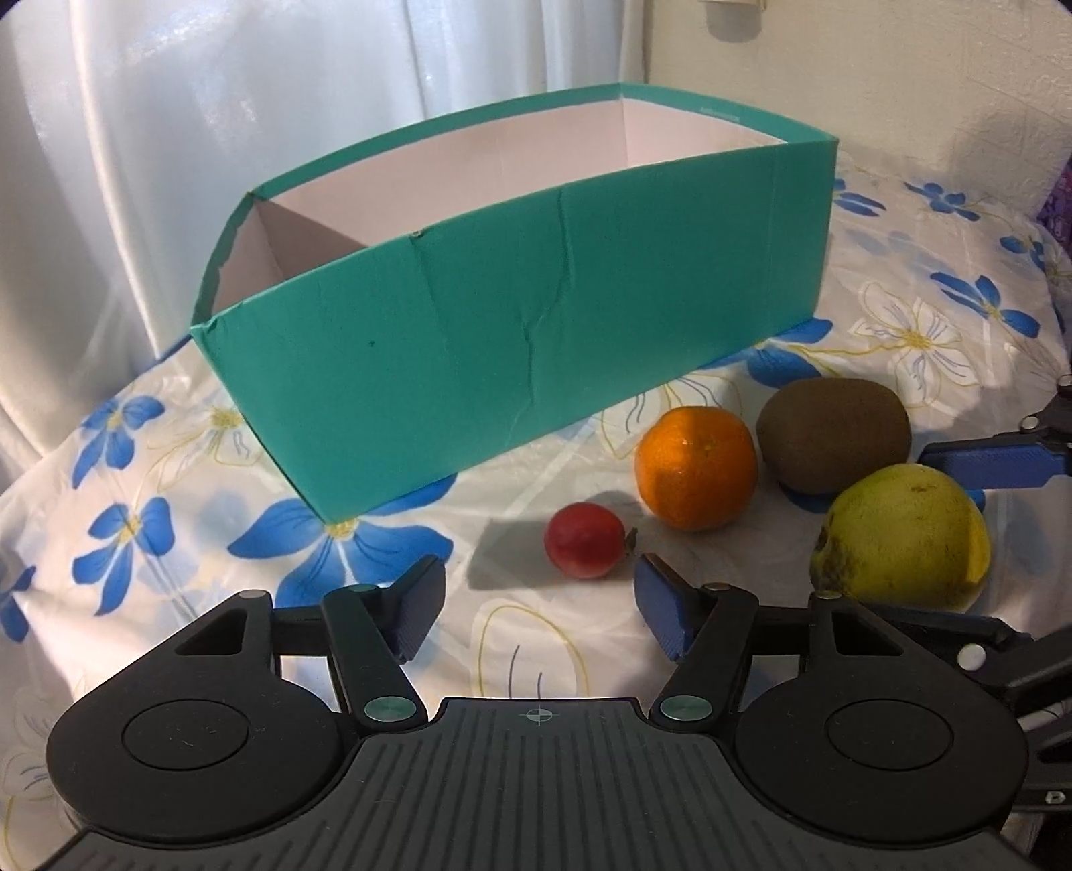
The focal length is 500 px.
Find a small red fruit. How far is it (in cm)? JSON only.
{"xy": [584, 539], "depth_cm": 16.3}
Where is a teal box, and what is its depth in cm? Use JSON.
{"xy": [536, 335], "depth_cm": 18.0}
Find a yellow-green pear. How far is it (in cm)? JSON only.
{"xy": [901, 536], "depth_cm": 10.6}
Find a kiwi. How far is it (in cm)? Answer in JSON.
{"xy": [834, 435], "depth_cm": 15.6}
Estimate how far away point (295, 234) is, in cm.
29.1
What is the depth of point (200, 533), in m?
0.205
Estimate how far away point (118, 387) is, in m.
0.292
